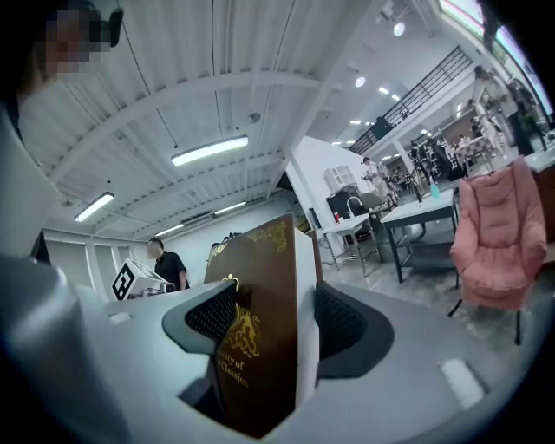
Query: What distance separates the point at 230,120 from the camera?
(A) 3.6 m
(B) 2.4 m
(C) 1.6 m
(D) 1.1 m
Result: C
Query: Next: depth of the point at 166,212 minus depth of the point at 388,201.
(A) 1.1 m
(B) 2.5 m
(C) 1.7 m
Result: C
Query: How far from the point at 277,134 is the point at 388,201?
(A) 2.4 m
(B) 8.8 m
(C) 5.7 m
(D) 3.7 m
Result: A
Query: Which of the point at 210,137 and the point at 306,153 is the camera farther from?
(A) the point at 210,137
(B) the point at 306,153
Result: B
Query: Quick one: depth of the point at 277,134?
(A) 0.8 m
(B) 4.2 m
(C) 2.4 m
(D) 1.4 m
Result: C
Query: depth of the point at 298,123
(A) 5.7 m
(B) 1.2 m
(C) 3.4 m
(D) 2.1 m
Result: D
Query: Distance, the point at 298,123 to the point at 230,120?
(A) 0.8 m
(B) 1.2 m
Result: B
Query: Any idea how far the point at 306,153 is from the point at 166,212?
(A) 0.6 m
(B) 2.4 m
(C) 4.7 m
(D) 1.2 m
Result: C
